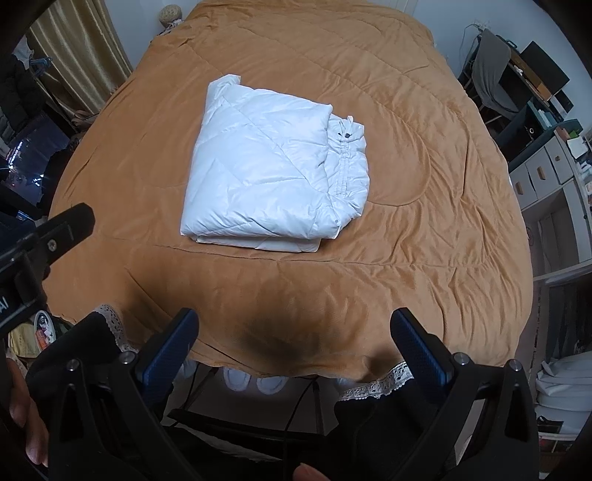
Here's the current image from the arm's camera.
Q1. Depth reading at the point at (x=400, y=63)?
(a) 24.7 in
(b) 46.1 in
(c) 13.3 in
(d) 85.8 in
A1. (a) 24.7 in

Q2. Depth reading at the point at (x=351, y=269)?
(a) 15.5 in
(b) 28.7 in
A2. (a) 15.5 in

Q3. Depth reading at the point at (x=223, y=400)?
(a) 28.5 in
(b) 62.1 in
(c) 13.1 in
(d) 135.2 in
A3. (a) 28.5 in

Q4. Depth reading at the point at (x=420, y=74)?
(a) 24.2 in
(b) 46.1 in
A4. (a) 24.2 in

